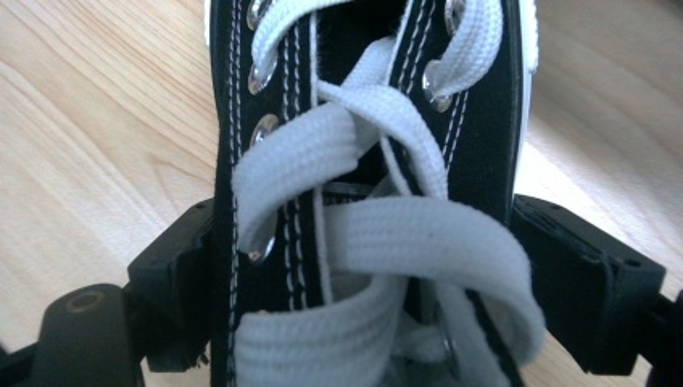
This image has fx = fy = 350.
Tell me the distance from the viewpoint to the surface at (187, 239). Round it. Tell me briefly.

Maybe 0.07 metres.

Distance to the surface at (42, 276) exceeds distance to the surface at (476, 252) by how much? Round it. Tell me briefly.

0.09 metres, approximately.

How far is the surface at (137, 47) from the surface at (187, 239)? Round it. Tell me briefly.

I'd say 0.11 metres.

